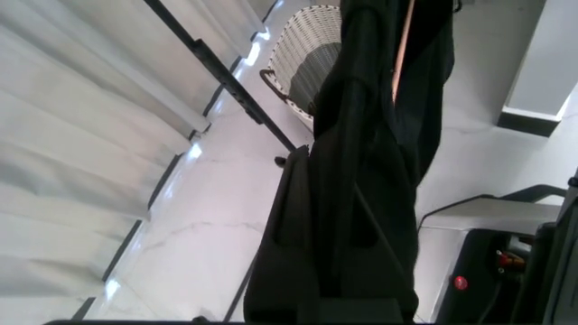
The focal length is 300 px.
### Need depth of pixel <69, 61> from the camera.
approximately 1053 mm

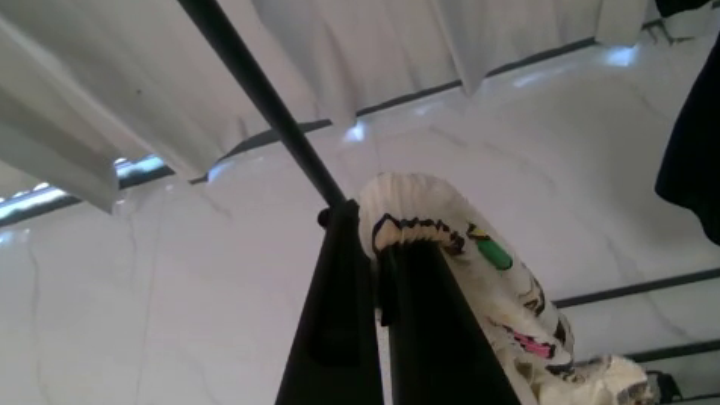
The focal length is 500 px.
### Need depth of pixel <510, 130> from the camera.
approximately 1375 mm

